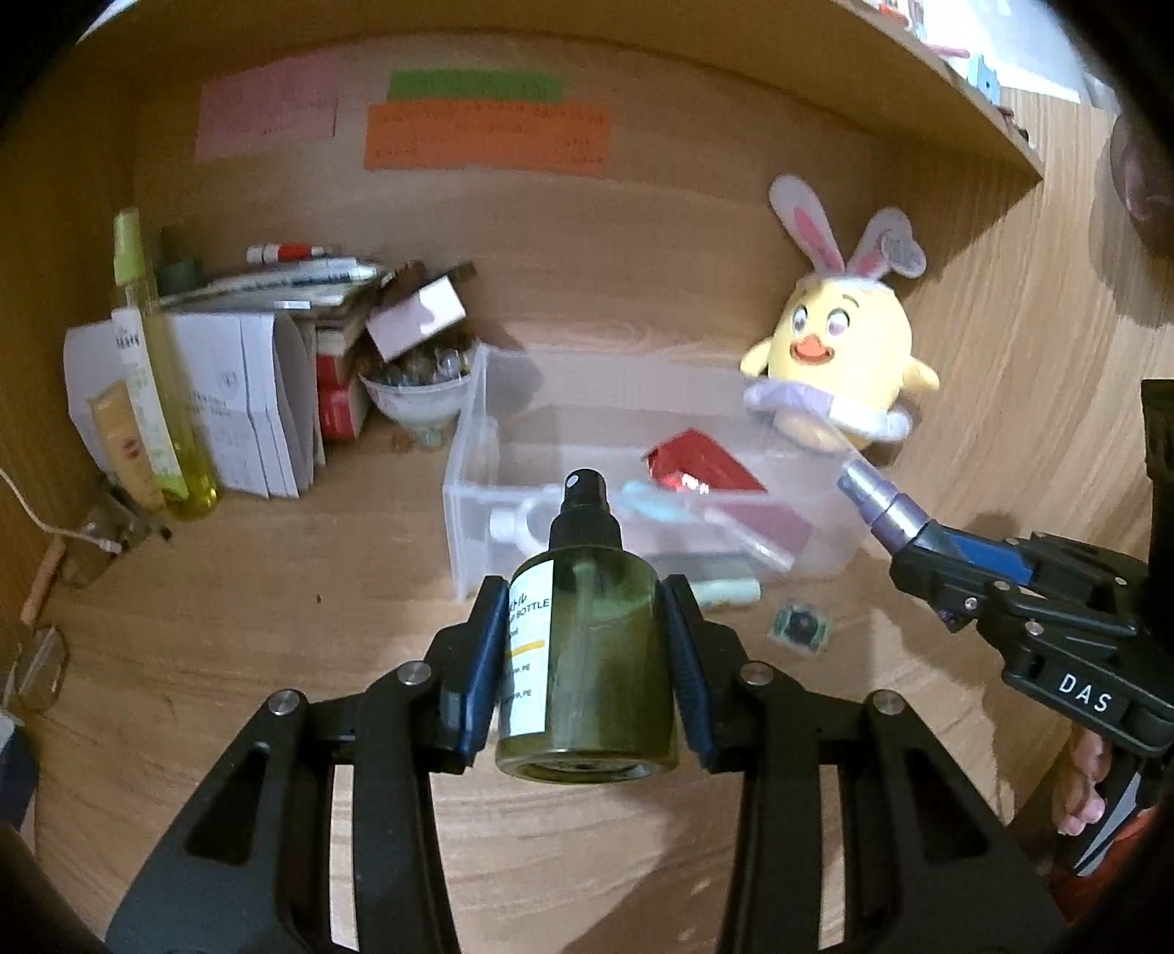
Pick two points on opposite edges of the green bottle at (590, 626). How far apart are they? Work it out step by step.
Physical size: about 3.6 cm
Endpoints: (509, 626), (665, 626)
Size in pixels = 665 - 509 = 156 px
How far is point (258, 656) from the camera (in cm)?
17.4
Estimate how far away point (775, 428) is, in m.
0.373
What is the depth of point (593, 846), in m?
0.134
